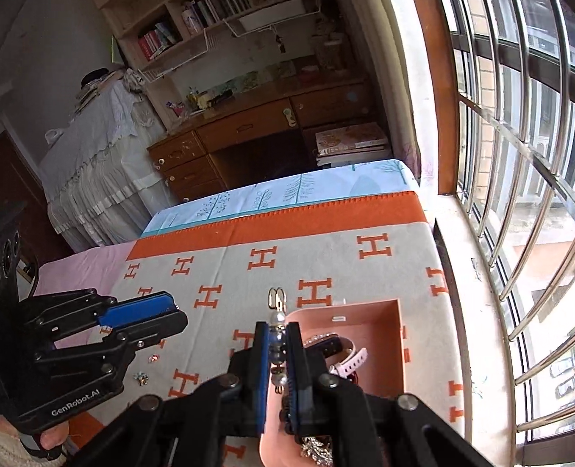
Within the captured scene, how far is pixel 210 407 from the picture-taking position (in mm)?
60

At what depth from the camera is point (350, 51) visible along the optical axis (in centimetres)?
103.4

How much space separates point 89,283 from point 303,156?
1271 millimetres

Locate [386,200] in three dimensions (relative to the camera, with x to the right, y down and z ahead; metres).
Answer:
(0.168, -0.058, 0.420)

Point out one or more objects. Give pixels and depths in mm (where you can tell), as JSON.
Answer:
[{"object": "pink watch", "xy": [349, 358], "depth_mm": 220}, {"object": "orange-and-grey H-patterned blanket", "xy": [318, 246], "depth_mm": 395}, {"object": "pink tray", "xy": [396, 309], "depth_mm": 240}, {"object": "wooden desk", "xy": [258, 140]}, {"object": "barred window", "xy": [529, 182]}]

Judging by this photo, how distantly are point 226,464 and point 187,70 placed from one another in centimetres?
190.2

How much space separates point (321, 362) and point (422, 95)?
0.668 metres

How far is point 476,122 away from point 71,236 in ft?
9.401

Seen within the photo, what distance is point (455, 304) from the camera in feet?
1.993

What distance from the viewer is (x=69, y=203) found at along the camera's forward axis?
4.981ft

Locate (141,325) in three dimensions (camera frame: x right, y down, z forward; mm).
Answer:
(-92, 56, 137)

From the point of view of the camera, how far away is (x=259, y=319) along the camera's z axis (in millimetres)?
332

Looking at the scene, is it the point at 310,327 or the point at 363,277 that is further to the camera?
the point at 363,277

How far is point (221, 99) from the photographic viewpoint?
1442mm

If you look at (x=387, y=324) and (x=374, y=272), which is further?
(x=374, y=272)

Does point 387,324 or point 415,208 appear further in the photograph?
point 415,208

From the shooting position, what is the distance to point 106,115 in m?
1.199

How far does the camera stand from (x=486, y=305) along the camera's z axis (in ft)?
1.751
